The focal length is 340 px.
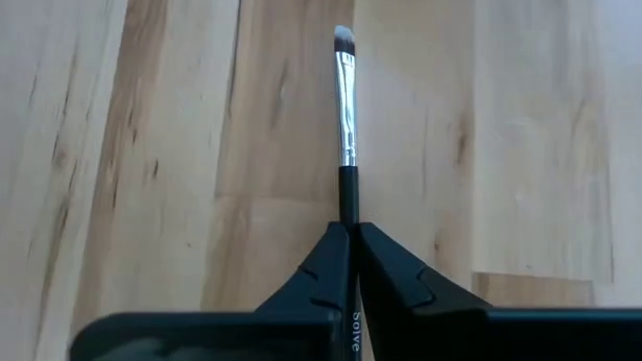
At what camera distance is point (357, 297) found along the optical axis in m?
0.090

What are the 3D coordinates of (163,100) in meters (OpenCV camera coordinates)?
(-0.041, -0.021, 0.086)

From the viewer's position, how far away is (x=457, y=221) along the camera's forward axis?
0.275 ft

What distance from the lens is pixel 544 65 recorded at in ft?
0.275

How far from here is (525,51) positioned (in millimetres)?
84

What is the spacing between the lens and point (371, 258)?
8.1 centimetres

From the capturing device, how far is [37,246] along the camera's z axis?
0.088 meters

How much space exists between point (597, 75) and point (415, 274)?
7.0 centimetres

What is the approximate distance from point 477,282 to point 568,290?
0.079 feet

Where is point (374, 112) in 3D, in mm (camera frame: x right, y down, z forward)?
(14, -17, 85)

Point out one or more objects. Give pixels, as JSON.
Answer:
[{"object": "thin paintbrush", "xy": [347, 115]}]

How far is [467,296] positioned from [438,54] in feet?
0.191

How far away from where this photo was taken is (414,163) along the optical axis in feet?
0.279

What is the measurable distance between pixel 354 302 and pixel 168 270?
4.6 centimetres

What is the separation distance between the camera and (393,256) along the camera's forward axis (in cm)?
7.8
